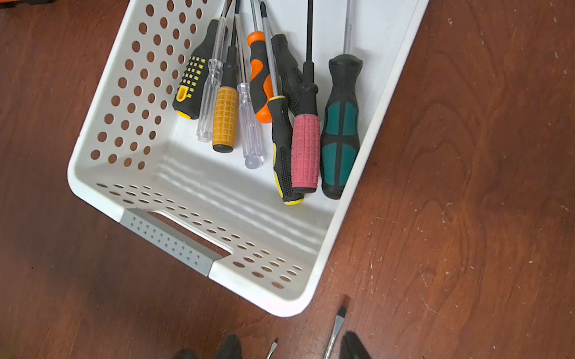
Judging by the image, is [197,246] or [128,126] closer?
[197,246]

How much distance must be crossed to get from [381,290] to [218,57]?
0.238 m

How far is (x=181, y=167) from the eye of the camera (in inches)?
11.53

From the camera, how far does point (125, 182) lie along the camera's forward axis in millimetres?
262

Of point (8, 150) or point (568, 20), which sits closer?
point (568, 20)

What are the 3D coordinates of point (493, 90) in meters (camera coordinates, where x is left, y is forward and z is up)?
(-0.160, 0.221, 0.064)

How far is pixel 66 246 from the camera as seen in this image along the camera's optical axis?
33.0 centimetres

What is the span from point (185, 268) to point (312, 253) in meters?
0.129

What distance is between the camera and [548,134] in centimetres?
20.7

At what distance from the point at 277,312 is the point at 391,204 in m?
0.125

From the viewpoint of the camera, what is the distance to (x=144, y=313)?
0.291m

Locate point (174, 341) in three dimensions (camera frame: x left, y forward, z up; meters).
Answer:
(0.109, 0.278, -0.148)

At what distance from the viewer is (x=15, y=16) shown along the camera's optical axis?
402 mm

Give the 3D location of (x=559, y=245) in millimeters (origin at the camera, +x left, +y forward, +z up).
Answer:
(-192, 198, -44)

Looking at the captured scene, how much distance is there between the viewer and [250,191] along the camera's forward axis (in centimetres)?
26.9

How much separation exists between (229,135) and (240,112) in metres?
0.024

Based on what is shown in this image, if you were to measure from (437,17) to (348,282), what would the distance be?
0.718 feet

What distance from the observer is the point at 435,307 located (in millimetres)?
216

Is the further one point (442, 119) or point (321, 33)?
point (321, 33)

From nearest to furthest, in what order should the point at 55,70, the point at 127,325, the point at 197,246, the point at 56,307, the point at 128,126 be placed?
the point at 197,246 < the point at 128,126 < the point at 127,325 < the point at 56,307 < the point at 55,70

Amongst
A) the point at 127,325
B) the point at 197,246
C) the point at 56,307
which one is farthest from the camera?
the point at 56,307

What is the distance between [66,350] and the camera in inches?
12.43

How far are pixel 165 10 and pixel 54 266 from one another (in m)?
0.292
